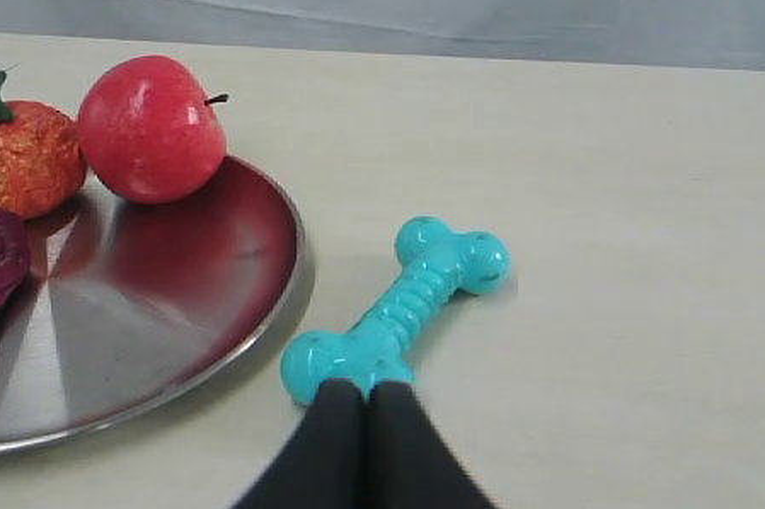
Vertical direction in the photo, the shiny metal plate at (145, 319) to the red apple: up.
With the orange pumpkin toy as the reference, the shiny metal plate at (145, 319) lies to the right in the picture.
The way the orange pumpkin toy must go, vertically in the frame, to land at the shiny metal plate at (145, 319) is down.
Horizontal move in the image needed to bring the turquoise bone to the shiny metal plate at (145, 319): left.
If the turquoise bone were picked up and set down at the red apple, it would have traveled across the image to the left.
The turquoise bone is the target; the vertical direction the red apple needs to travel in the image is down.
